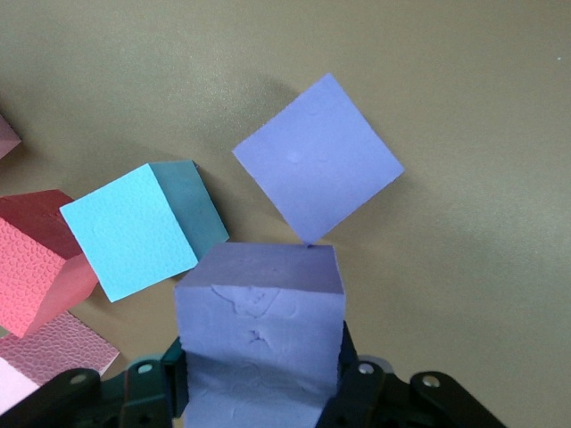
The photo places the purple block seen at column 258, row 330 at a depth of 12.2 cm.
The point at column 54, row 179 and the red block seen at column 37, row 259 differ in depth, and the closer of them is the red block seen at column 37, row 259.
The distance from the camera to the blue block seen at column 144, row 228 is 18.4 cm.
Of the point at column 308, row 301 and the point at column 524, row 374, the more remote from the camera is the point at column 524, row 374.
